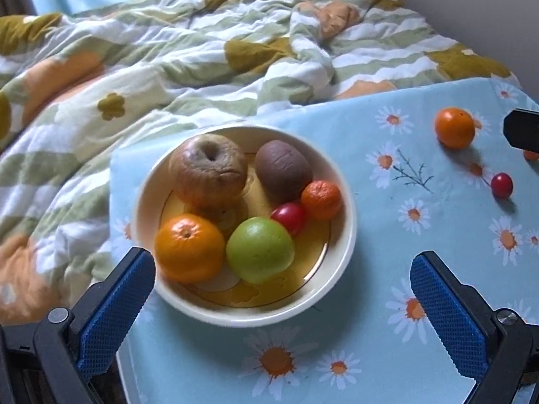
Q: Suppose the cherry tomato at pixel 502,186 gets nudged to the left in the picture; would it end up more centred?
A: Yes.
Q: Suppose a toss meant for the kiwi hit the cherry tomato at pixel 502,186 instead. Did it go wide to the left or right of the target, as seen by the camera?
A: Right.
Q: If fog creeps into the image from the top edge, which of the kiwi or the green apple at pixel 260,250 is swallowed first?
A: The kiwi.
